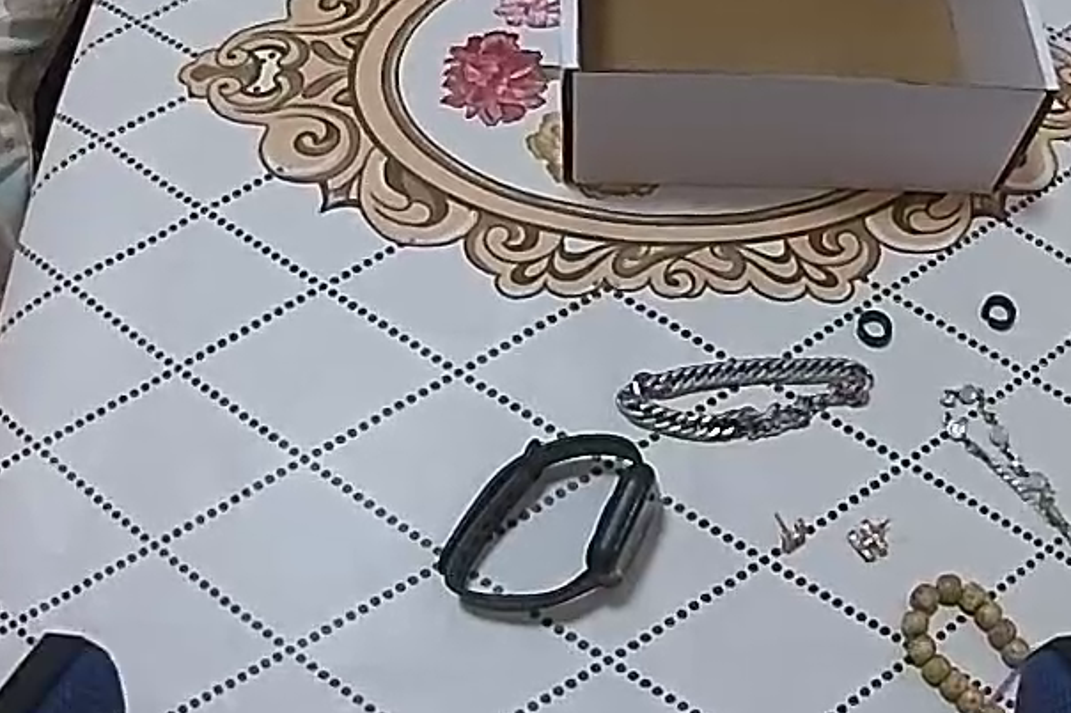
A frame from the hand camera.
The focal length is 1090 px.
1. The cardboard box at (765, 20) or the black smartwatch: which is more compact in the real world?
The black smartwatch.
2. is the cardboard box at (765, 20) down or up from the black smartwatch in the frame
Up.
3. Which way should someone move the cardboard box at (765, 20) so it appears centred left-to-right in the photo, with the camera unchanged?
Left.
